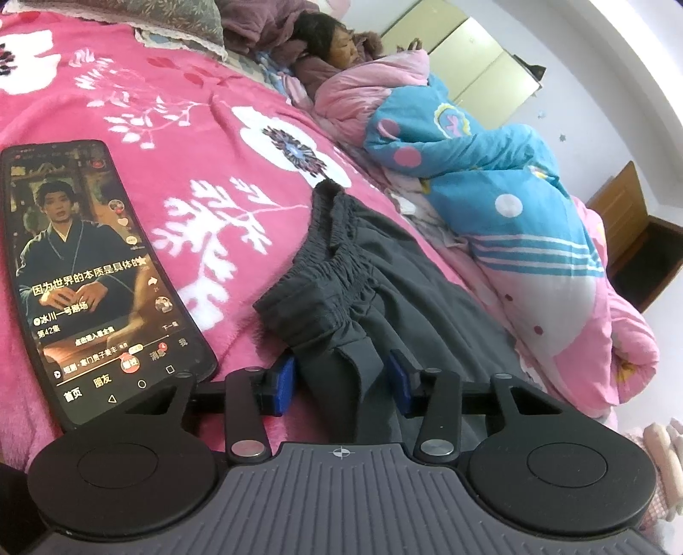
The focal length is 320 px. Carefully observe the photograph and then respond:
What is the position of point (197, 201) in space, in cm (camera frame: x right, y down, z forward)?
(-9.5, -5.3, 19.0)

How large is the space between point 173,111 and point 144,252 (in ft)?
0.73

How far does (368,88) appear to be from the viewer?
2.346 ft

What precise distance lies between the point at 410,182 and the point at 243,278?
627 mm

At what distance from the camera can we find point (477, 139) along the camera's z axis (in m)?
0.62

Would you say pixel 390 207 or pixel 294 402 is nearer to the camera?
pixel 294 402

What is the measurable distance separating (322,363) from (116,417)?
0.09 meters

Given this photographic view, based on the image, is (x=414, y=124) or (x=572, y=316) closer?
(x=572, y=316)

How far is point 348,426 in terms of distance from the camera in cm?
12.2

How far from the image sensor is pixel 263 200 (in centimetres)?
26.0

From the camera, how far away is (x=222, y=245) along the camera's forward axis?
0.590 ft

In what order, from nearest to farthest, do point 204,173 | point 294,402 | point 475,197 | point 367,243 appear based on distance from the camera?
point 294,402 → point 204,173 → point 367,243 → point 475,197

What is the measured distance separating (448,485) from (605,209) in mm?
2793

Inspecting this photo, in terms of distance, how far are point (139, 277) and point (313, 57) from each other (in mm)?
910

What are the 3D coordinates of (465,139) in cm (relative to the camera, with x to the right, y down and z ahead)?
(27.5, -31.8, 62.7)

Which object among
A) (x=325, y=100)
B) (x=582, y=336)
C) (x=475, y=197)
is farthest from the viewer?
(x=325, y=100)

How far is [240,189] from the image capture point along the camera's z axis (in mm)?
245

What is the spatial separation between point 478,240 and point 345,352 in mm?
587

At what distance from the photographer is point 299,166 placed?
0.43 m

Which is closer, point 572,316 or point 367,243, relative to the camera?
point 367,243

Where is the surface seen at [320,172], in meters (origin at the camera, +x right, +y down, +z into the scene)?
(-0.033, -0.166, 0.468)

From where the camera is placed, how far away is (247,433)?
6.6 centimetres

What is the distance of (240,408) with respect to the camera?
77 millimetres
